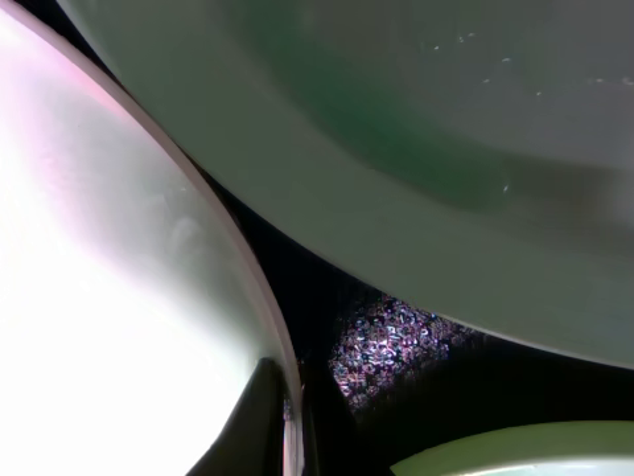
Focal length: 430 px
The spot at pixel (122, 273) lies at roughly 0.094 metres from the camera.
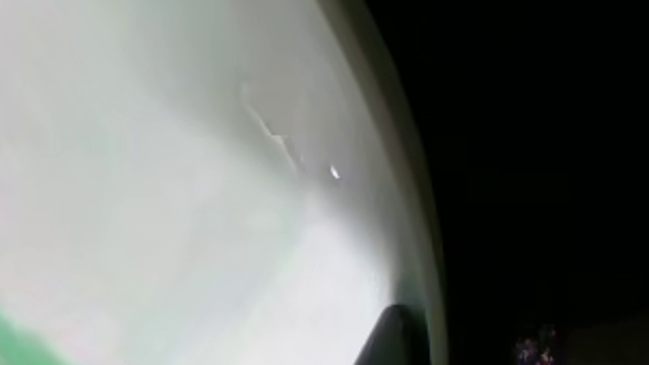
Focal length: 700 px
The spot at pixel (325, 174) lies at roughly 0.097 metres from the camera.
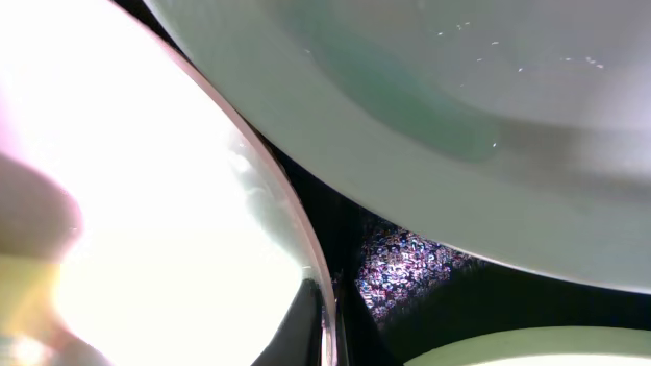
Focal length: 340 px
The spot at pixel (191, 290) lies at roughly 0.109 metres from the camera.
